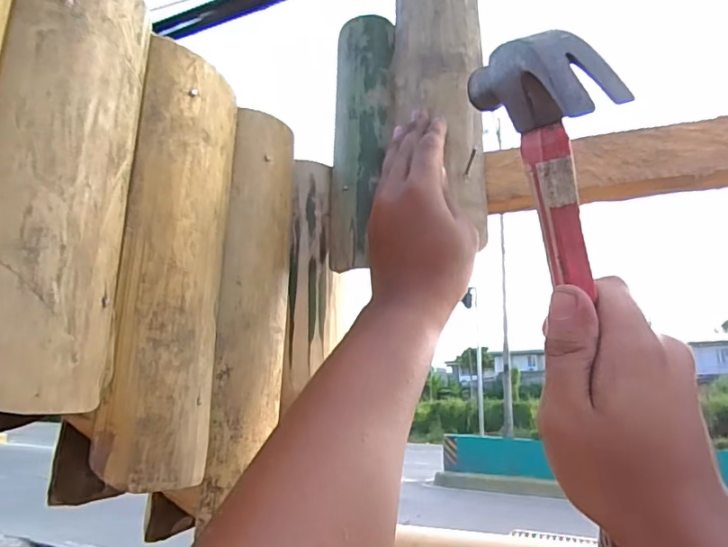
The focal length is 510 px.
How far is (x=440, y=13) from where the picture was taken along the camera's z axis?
41.4cm

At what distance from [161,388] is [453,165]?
0.246 m

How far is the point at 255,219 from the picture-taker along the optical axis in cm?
34.5

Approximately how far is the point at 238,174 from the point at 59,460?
0.191m

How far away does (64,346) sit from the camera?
0.677 ft

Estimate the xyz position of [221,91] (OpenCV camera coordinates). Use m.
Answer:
(-0.086, -0.111, 0.319)

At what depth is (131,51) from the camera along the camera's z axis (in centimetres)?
24.8

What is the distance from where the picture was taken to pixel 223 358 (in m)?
0.318

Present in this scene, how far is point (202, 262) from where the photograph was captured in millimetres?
293

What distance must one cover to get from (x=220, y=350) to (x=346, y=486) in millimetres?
138

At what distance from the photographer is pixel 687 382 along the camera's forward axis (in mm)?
217

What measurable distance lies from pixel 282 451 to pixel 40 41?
0.198 m

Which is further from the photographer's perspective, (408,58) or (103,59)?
(408,58)

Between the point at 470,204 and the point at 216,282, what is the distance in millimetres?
184

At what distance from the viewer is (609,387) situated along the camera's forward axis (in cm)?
20.8

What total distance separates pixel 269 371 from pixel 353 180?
6.38 inches

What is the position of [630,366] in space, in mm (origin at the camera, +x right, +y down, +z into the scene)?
(113, 39, 210)

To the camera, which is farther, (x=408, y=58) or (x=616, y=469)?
(x=408, y=58)

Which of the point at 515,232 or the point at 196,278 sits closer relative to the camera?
the point at 196,278

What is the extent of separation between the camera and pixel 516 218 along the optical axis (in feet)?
1.780

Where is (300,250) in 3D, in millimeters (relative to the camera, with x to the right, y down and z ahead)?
(-50, -18, 407)

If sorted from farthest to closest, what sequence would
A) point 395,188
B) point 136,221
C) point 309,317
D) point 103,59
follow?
point 309,317, point 395,188, point 136,221, point 103,59

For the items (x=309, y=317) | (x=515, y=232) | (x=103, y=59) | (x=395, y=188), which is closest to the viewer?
(x=103, y=59)
